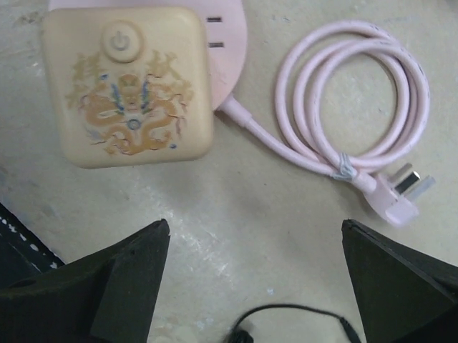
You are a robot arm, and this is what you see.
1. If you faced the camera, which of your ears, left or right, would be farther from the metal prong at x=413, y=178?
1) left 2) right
2) right
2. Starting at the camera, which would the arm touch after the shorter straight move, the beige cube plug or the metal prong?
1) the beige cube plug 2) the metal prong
1) the beige cube plug
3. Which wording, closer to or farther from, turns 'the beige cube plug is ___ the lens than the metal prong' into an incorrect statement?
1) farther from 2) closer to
1) farther from
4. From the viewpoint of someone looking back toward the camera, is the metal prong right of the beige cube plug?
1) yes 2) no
2) no
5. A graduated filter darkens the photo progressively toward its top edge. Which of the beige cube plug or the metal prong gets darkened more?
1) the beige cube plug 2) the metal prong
1) the beige cube plug
